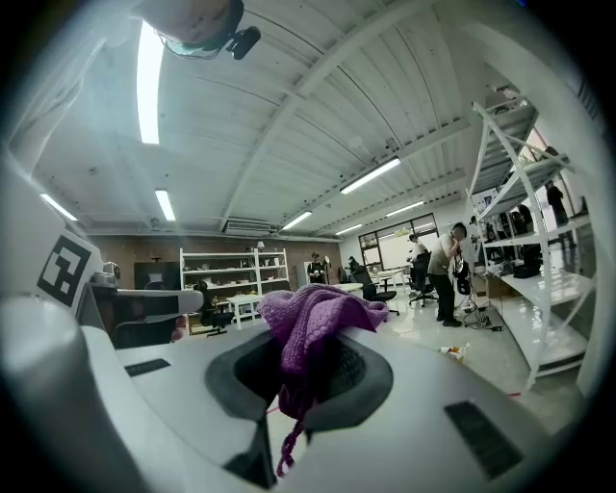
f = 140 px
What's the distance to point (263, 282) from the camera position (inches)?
152.7 inches
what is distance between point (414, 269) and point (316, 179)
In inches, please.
105.1 inches
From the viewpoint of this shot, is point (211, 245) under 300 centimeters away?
no
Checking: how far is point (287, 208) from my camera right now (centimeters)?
365.9 centimeters
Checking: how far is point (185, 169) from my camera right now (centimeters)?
165.1 centimeters
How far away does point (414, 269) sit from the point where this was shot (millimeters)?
2532 millimeters
